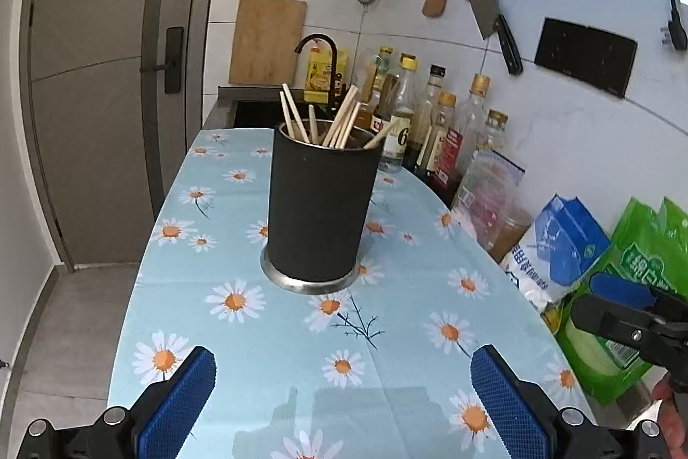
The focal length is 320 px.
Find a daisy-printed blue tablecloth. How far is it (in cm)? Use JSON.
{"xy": [261, 359], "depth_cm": 27.1}
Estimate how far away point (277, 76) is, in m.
1.081
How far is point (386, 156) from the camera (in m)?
0.639
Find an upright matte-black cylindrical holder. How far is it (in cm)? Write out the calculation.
Position in the image: (321, 208)
Edges: (269, 204), (366, 214)
Span in pixels = √((366 - 269)² + (214 - 204)²) = 98 px
Physical span ≈ 9.8 cm
Distance = focal length × physical span / span in pixels = 320 × 9.8 / 98 = 32.0 cm
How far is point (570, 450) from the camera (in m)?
0.052
